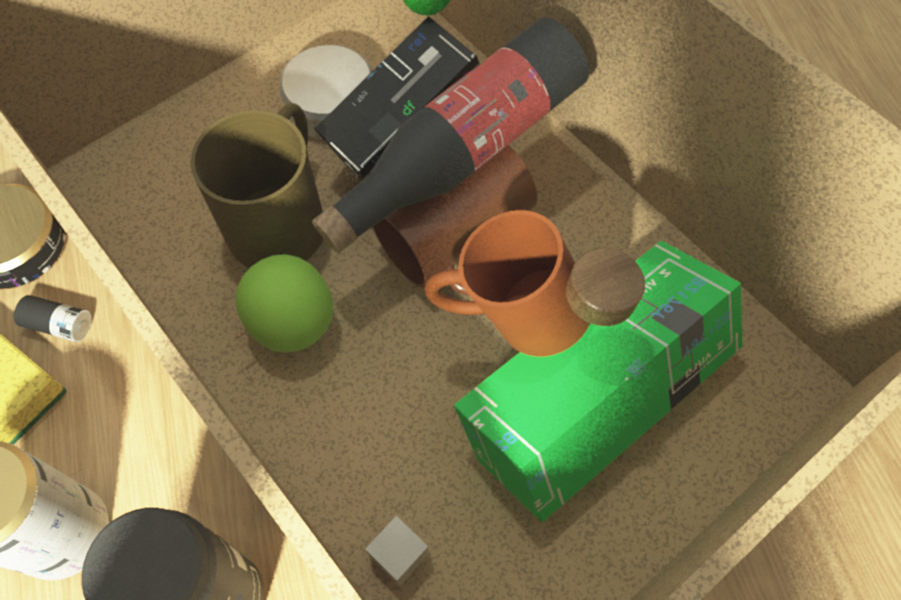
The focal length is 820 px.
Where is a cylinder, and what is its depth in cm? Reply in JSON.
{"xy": [604, 287], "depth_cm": 49.4}
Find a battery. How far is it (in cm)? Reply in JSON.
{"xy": [53, 318], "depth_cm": 63.6}
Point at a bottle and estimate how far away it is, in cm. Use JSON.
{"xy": [463, 128], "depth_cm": 58.2}
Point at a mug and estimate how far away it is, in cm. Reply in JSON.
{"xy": [513, 274], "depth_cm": 59.0}
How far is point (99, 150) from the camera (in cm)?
73.3
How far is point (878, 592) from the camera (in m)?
0.570
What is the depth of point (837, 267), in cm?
56.7
